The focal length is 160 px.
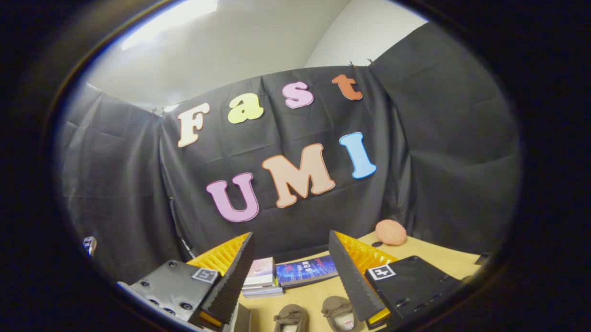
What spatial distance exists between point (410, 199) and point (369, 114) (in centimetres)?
72.0

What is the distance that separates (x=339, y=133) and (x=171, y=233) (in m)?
1.32

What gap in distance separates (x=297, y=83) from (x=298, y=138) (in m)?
0.50

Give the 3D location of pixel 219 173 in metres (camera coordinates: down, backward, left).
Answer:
(0.051, -0.881, 0.462)

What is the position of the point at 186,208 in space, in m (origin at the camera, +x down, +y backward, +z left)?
(0.306, -0.819, 0.711)

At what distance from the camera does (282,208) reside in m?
0.87

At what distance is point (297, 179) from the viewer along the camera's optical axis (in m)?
0.89

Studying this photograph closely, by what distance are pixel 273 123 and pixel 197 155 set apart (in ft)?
1.79

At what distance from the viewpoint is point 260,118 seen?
0.95m

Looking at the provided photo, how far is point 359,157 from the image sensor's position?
920 millimetres

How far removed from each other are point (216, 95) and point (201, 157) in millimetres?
545

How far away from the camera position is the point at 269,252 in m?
0.82

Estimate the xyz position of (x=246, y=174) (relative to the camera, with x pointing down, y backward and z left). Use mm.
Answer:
(55, -887, 283)

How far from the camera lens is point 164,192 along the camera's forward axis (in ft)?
2.53

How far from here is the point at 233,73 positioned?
197.6 cm

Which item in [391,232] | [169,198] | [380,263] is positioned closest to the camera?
[380,263]

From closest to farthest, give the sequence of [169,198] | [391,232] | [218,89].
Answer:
[391,232] → [169,198] → [218,89]

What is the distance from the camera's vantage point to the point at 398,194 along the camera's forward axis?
845 millimetres

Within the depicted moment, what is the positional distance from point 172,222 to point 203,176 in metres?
0.44

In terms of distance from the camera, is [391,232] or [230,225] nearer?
[391,232]

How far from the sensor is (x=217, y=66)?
1.69 m

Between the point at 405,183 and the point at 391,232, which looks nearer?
the point at 391,232

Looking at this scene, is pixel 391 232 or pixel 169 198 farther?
pixel 169 198
